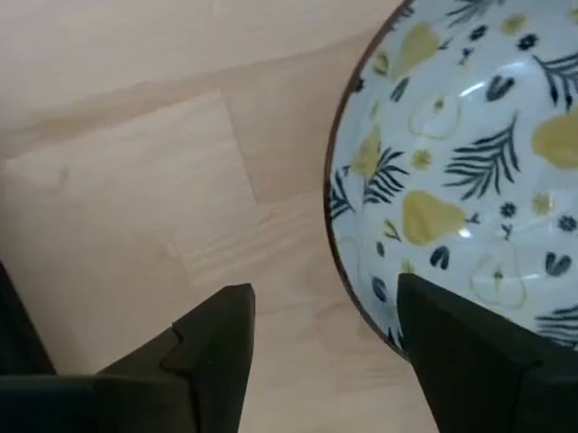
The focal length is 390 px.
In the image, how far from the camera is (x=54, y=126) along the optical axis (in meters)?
0.16

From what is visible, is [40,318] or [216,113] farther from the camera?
[40,318]

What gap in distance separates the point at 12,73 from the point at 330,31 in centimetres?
13.1

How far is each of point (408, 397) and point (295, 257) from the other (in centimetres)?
9.1

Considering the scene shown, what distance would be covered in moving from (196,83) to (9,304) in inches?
4.90

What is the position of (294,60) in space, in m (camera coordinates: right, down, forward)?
(0.002, -0.061, 0.153)

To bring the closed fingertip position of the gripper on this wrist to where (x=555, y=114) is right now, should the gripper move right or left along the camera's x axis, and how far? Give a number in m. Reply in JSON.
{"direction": "right", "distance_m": 0.088}

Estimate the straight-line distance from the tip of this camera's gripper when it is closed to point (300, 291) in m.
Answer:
0.07

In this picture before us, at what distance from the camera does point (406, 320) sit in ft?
0.32

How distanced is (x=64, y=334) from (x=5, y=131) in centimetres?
9.8

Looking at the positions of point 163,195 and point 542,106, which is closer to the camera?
point 542,106

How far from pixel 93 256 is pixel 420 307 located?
149 mm

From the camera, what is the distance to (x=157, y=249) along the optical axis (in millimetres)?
175

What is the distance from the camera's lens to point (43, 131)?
16.4cm

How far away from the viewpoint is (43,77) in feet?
0.52

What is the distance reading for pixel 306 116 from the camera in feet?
0.52

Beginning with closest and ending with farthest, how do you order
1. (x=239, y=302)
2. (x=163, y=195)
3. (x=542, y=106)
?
(x=239, y=302) → (x=542, y=106) → (x=163, y=195)

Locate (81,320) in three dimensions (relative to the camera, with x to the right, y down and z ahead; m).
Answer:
(-0.101, 0.050, 0.186)

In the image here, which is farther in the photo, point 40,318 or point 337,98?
point 40,318

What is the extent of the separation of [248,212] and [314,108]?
5.1cm

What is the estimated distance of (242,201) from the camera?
168mm

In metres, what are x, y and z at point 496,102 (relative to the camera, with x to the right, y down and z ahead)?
(0.077, -0.042, 0.144)

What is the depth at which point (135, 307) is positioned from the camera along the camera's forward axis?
183 mm

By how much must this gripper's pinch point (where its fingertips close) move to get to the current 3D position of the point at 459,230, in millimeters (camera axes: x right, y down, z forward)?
(59, -15, 46)

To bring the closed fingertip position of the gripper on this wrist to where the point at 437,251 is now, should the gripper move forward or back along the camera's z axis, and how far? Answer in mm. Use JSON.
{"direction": "forward", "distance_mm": 45}

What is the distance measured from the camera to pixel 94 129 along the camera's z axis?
0.16 meters

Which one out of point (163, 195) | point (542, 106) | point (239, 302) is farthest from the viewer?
point (163, 195)
